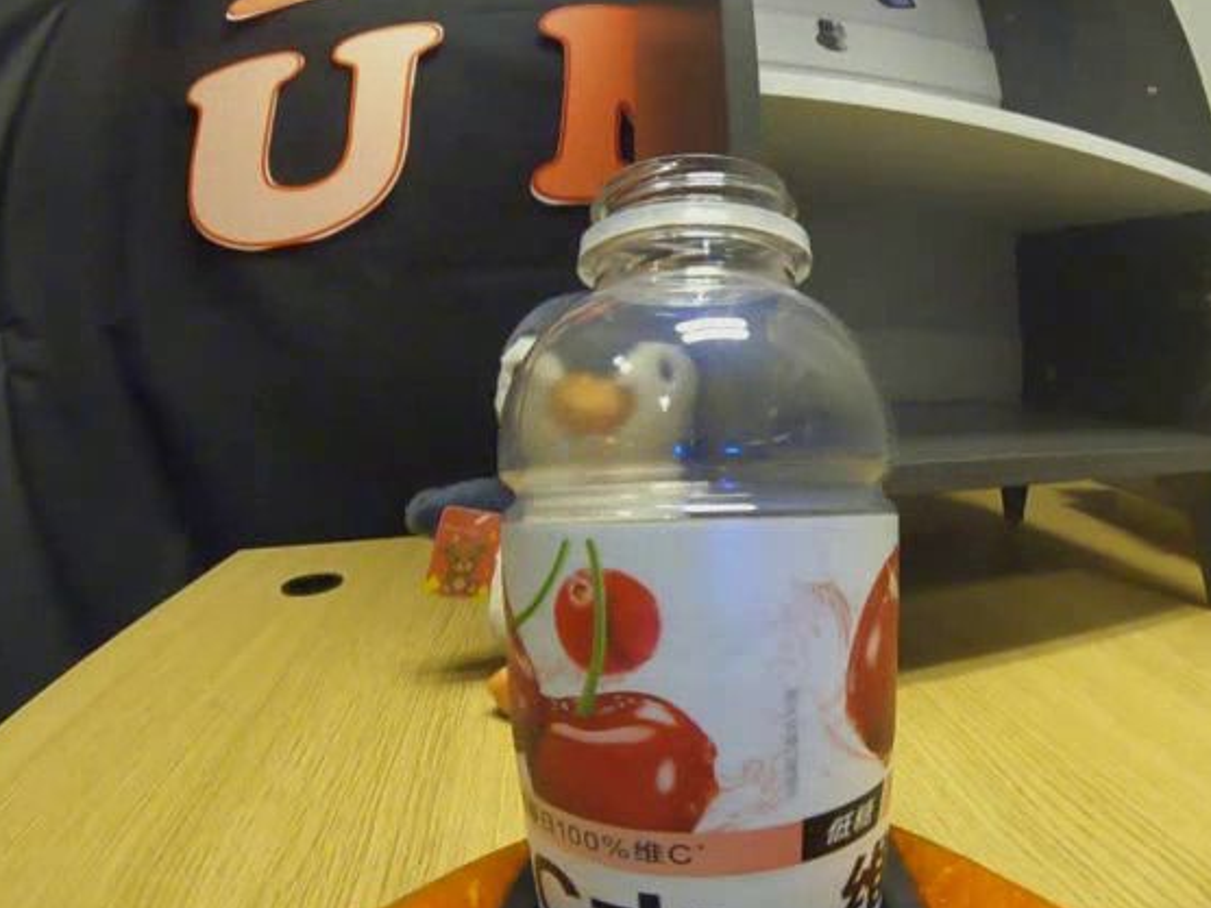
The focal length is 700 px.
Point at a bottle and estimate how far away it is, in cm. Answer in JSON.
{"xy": [693, 454], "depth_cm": 9.0}
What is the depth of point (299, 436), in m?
0.652
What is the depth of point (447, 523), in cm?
32.5
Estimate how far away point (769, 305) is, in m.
0.100
